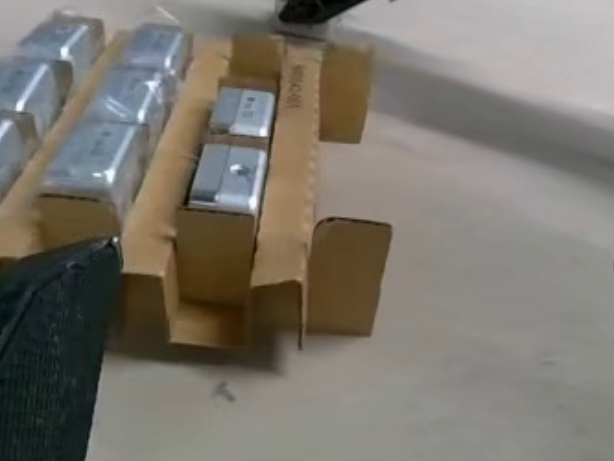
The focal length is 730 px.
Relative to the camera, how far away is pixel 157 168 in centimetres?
26.2

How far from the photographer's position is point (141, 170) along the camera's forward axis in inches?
9.97

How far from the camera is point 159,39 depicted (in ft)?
1.058

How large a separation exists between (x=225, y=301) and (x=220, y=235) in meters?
0.028

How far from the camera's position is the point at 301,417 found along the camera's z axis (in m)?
0.227

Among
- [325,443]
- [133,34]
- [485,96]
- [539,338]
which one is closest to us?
[325,443]

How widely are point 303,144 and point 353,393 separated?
0.327 feet

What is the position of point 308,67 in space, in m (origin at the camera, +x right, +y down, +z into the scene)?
(0.001, -0.077, 0.341)

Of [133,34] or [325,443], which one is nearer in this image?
[325,443]

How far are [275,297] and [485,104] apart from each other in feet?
0.780

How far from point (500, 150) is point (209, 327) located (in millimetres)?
200

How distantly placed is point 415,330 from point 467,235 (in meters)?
0.067

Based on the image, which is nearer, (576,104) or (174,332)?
(174,332)

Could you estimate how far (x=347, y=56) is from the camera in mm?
343

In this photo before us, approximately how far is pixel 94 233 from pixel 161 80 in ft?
0.288

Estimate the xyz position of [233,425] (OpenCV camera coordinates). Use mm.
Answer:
(-23, 59, 222)

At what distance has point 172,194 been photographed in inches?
9.89

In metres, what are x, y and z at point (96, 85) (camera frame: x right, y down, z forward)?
(-0.091, -0.062, 0.309)

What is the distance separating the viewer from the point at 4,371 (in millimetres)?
66

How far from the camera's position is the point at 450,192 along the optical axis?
33.8 centimetres

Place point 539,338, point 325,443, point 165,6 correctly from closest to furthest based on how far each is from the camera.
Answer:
point 325,443, point 539,338, point 165,6

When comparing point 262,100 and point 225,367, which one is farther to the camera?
point 262,100

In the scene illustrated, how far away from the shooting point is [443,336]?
261mm
